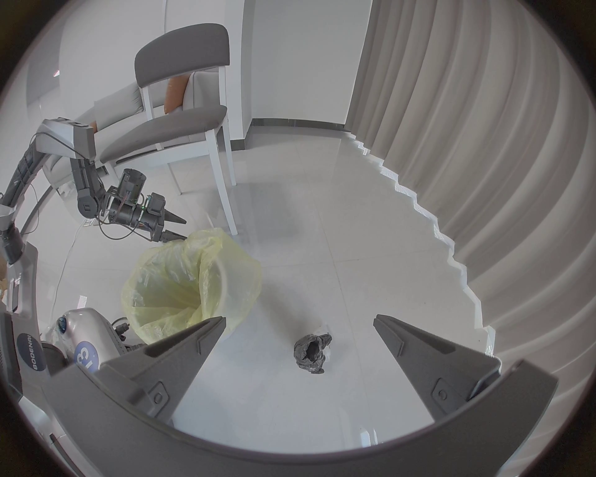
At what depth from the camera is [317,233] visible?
0.71m

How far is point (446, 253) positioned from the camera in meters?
0.72

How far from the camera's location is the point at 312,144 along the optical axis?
1.37m

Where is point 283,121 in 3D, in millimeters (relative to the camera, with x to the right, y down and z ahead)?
(-174, -1377, 1636)

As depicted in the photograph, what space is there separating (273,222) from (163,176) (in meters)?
0.97

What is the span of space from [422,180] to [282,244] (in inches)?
41.16

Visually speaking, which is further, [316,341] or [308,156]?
[308,156]

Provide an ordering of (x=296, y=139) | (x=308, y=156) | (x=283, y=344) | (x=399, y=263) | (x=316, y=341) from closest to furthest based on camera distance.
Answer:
(x=316, y=341), (x=283, y=344), (x=399, y=263), (x=308, y=156), (x=296, y=139)

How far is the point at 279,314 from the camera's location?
0.49 meters

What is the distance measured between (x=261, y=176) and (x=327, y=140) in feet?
3.26

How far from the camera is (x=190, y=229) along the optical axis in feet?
2.16

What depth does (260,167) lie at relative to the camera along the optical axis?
102.1cm

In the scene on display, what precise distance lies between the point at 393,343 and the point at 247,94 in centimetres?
176.6

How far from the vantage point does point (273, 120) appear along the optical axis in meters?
1.62

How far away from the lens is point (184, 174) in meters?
0.94

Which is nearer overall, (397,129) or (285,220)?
(285,220)

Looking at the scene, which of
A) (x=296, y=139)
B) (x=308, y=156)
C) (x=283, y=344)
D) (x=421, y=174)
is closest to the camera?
(x=283, y=344)

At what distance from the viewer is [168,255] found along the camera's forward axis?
317 mm

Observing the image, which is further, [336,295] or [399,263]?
[399,263]

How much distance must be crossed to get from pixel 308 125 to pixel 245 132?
936 mm

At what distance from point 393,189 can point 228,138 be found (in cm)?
109.5

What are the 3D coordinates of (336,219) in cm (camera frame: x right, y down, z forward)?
(19.0, -9.5, 77.5)

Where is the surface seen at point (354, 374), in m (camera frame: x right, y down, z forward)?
(0.173, 0.412, 0.384)
